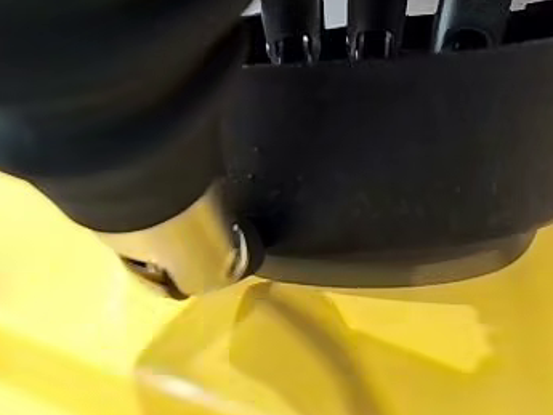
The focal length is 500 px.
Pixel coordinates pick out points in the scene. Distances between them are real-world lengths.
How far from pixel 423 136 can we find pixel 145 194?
0.061 metres

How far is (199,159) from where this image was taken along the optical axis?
0.079m

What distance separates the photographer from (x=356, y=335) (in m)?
0.176

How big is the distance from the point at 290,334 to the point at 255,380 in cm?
2.0

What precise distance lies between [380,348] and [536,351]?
49 mm

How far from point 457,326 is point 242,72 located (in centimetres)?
11.5

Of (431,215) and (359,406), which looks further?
(359,406)

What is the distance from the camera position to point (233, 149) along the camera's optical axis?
11.7cm

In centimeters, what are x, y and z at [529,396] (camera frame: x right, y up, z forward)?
(7.3, -5.5, 14.4)

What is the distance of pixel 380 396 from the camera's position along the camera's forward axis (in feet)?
0.517

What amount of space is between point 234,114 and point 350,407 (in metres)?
0.099

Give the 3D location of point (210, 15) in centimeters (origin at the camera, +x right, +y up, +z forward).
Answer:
(-0.8, 2.4, 6.2)

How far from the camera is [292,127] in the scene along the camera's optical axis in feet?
0.363

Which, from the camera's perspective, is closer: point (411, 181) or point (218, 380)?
point (411, 181)

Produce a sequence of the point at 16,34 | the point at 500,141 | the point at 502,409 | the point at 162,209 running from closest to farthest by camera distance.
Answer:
the point at 16,34, the point at 162,209, the point at 500,141, the point at 502,409

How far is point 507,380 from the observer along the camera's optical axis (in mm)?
150

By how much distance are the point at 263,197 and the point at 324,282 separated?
2.5 centimetres

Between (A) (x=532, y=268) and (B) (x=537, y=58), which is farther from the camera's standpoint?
(A) (x=532, y=268)

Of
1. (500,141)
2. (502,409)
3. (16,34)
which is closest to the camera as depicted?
(16,34)

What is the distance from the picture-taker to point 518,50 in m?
0.099

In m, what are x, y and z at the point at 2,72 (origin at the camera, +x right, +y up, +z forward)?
(-0.027, 0.014, 0.054)

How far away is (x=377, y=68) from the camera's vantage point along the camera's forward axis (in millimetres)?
100

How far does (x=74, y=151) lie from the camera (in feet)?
0.210
